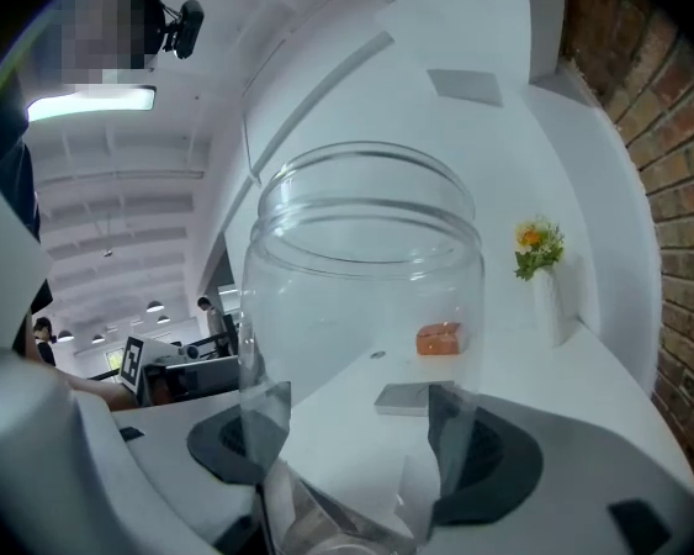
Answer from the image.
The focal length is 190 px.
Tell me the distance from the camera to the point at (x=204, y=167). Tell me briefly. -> Close to 84.9 inches.
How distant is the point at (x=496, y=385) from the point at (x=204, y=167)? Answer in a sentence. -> My estimate is 141.2 inches.
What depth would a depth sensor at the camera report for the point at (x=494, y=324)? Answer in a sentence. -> The point at (x=494, y=324) sits about 19.3 inches away.
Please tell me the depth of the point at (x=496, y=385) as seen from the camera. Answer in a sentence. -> That's 13.2 inches.
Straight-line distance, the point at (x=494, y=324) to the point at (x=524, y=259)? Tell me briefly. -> About 9.7 inches, straight-line.
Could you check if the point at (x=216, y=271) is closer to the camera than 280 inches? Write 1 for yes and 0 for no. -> 1
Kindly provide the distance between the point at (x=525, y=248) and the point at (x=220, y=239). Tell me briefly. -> Roughly 105.4 inches.
